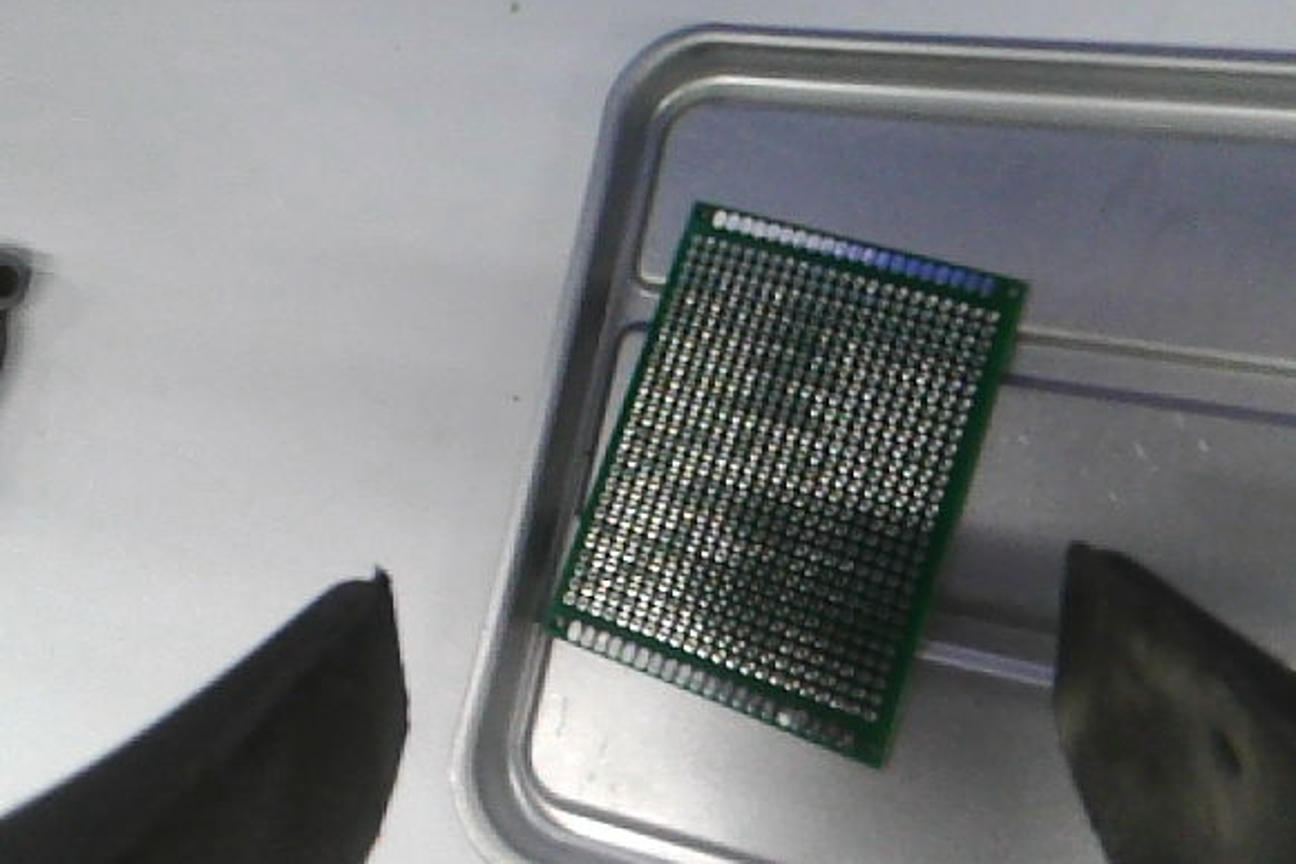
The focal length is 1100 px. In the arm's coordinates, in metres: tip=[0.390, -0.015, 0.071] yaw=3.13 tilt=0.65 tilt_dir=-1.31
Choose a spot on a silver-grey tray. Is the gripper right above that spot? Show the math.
Silver-grey tray: at (1214, 217)
Where the gripper would land: (814, 646)
Offset right in the image ≈ 0.067 m
Offset up in the image ≈ 0.066 m
Image right, in the arm's axes = (cos(yaw), sin(yaw)) = (cos(3.13), sin(3.13)) = (-1.000, 0.012)
Image up, in the arm's axes = (-sin(yaw), cos(yaw)) = (-0.012, -1.000)
Move = offset right × image right + offset up × image up = 0.067 × (-1.000, 0.012) + 0.066 × (-0.012, -1.000) = (-0.068, -0.065) m
Target = tip + move = (0.390, -0.015) + (-0.068, -0.065) = (0.322, -0.080) m
Length of the move = √((-0.068)² + (-0.065)²) = 0.094 m
Lined up (within 0.02 m)? 0.094 ≥ 0.02, so no
